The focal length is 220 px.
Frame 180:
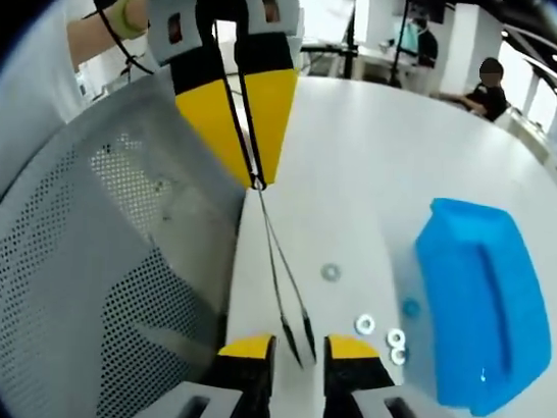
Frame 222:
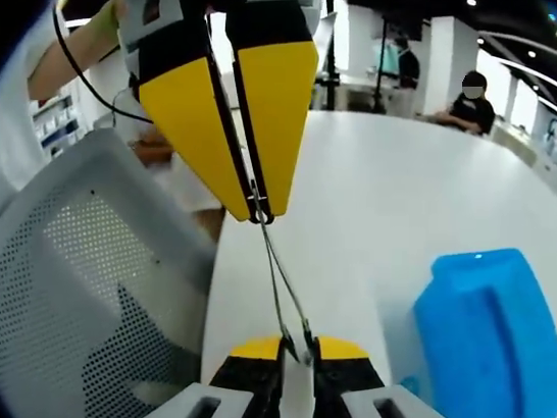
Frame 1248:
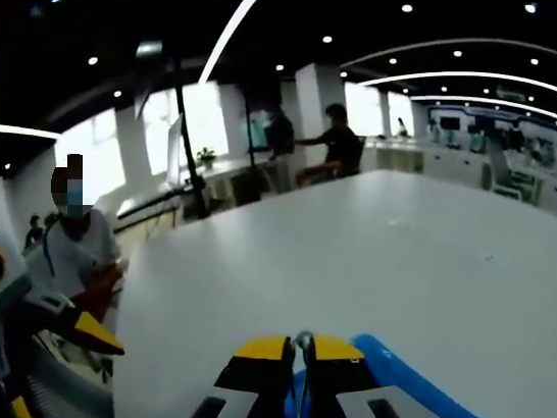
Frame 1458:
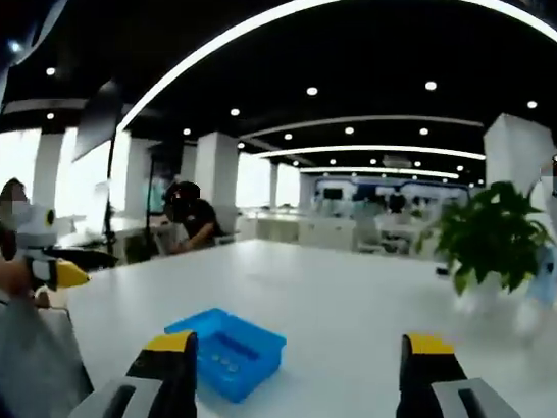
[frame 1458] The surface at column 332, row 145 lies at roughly 474.9 cm from the camera.
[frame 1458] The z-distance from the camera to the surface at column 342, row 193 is 500.0 cm.
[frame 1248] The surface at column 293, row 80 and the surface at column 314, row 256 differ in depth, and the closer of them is the surface at column 314, row 256.
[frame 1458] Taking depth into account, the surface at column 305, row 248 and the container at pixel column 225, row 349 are 90.2 cm apart.
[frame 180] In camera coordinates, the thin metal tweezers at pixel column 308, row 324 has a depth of 13.7 cm.
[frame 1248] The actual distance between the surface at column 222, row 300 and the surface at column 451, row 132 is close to 551.7 cm.
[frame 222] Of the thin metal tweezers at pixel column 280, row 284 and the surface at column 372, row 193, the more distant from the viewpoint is the surface at column 372, row 193.
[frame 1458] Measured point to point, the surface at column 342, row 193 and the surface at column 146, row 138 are 451.3 cm apart.
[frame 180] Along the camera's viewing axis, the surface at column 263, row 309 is 14.7 cm out.
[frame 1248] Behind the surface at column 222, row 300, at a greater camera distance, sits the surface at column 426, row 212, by 17.4 cm.
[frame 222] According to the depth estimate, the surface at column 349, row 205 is 24.3 cm from the camera.
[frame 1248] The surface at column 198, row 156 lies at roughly 272.1 cm from the camera.
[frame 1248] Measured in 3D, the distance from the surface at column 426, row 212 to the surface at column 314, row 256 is 34.5 cm.
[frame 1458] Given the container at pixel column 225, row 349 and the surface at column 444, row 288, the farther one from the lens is the surface at column 444, row 288.
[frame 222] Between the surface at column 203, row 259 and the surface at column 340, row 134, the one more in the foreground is the surface at column 203, row 259.
